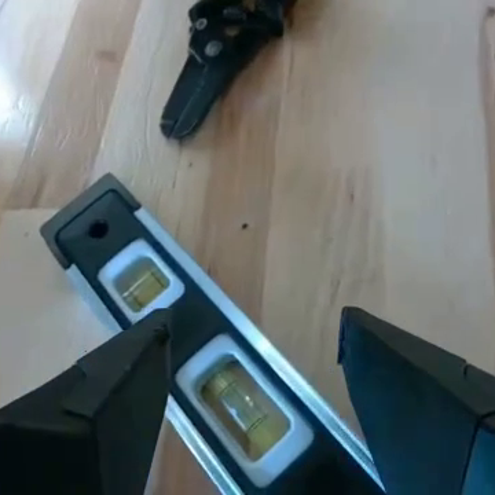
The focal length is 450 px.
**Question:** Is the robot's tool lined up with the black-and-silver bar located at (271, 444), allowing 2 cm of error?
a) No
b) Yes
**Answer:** a

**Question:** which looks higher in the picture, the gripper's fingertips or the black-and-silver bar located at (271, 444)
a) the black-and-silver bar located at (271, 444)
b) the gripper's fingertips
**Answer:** b

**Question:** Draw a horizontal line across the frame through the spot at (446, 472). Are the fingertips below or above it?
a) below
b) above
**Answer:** b

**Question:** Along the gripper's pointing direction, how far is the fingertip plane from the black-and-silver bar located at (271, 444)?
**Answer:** 14 mm

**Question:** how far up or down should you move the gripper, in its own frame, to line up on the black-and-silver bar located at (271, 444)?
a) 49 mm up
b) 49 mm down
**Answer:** b

